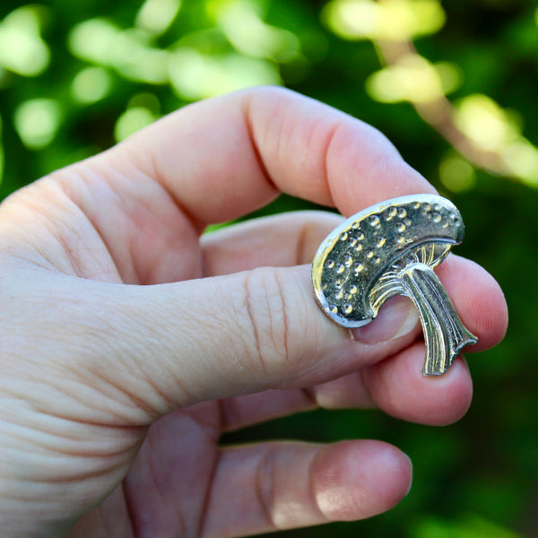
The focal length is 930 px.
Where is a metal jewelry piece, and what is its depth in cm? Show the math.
Position in the image: (394, 270)
Edge pixels: (350, 218), (461, 347)
Size in pixels = sqrt((461 - 350)**2 + (347 - 218)**2) = 170 px
Actual size ~ 3.1 cm
Depth = focal length * actual size / size in pixels = 930 * 3.1 / 170 = 17.0 cm
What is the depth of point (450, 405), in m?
0.18
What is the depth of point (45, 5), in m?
0.24
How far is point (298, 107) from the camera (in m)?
0.21
